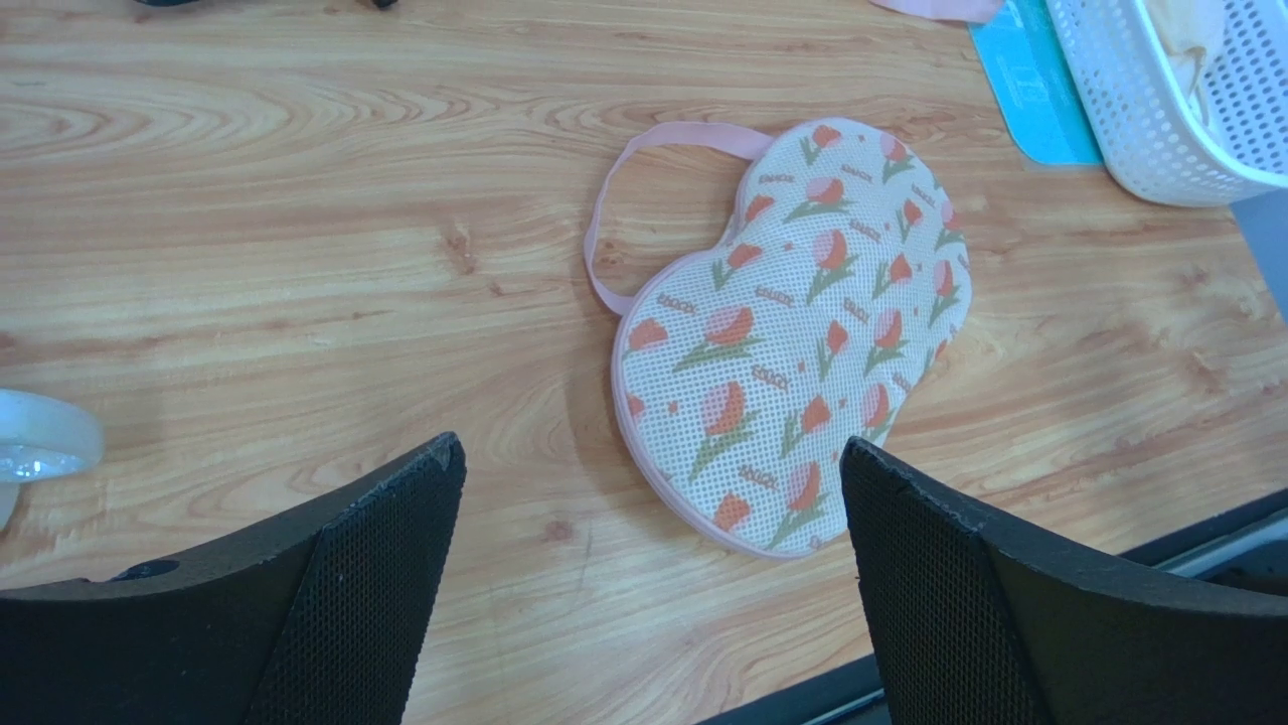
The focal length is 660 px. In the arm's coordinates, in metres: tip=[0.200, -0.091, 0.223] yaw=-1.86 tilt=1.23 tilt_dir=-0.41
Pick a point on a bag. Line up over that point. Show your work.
Bag: at (785, 333)
Spot straight below the gripper: (519, 533)
Error right in the image ~ 0.128 m
Error up in the image ~ 0.106 m
Image right, in the arm's axes = (cos(yaw), sin(yaw)) = (cos(-1.86), sin(-1.86)) = (-0.285, -0.958)
Image up, in the arm's axes = (-sin(yaw), cos(yaw)) = (0.958, -0.285)
Move = error right * image right + error up * image up = 0.128 * (-0.285, -0.958) + 0.106 * (0.958, -0.285) = (0.065, -0.153) m
Goal = tip + move = (0.200, -0.091) + (0.065, -0.153) = (0.265, -0.244) m
Length of the move = sqrt(0.065**2 + (-0.153)**2) = 0.166 m
Lined up before moving (within 0.02 m)? 0.166 >= 0.02, so no
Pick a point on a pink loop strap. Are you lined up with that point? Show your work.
Pink loop strap: at (727, 137)
Spot straight below the gripper: (519, 533)
Error right in the image ~ 0.121 m
Error up in the image ~ 0.273 m
Image right, in the arm's axes = (cos(yaw), sin(yaw)) = (cos(-1.86), sin(-1.86)) = (-0.285, -0.958)
Image up, in the arm's axes = (-sin(yaw), cos(yaw)) = (0.958, -0.285)
Move = error right * image right + error up * image up = 0.121 * (-0.285, -0.958) + 0.273 * (0.958, -0.285) = (0.227, -0.194) m
Goal = tip + move = (0.200, -0.091) + (0.227, -0.194) = (0.427, -0.285) m
Length of the move = sqrt(0.227**2 + (-0.194)**2) = 0.299 m
Lined up (within 0.02 m)? 0.299 >= 0.02, so no
